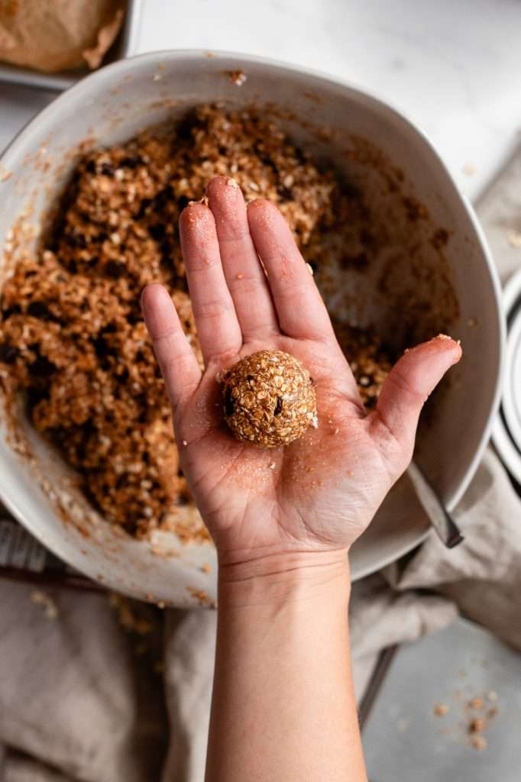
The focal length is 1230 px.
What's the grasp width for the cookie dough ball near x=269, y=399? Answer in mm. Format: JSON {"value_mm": 39}
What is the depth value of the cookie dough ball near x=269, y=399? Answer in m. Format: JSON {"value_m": 0.518}
